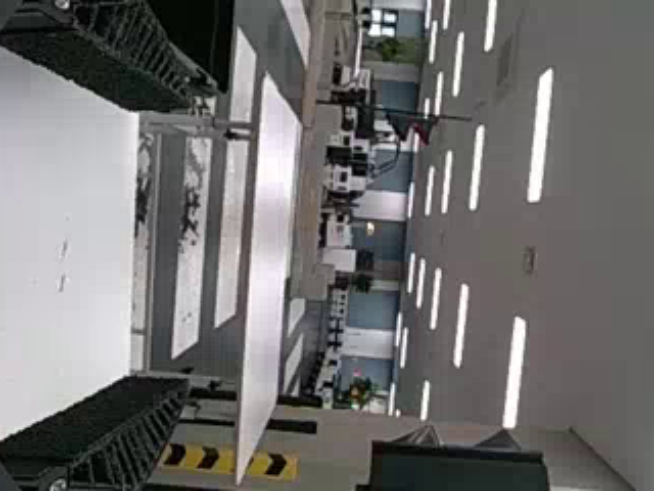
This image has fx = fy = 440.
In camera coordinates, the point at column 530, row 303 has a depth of 410 centimetres.
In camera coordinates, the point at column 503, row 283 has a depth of 496 centimetres.
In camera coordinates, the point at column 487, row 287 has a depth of 555 centimetres.
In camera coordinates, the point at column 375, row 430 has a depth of 292 centimetres.
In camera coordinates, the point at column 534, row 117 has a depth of 448 centimetres.
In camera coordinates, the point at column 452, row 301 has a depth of 747 centimetres.
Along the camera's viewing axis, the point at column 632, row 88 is 274 centimetres out.
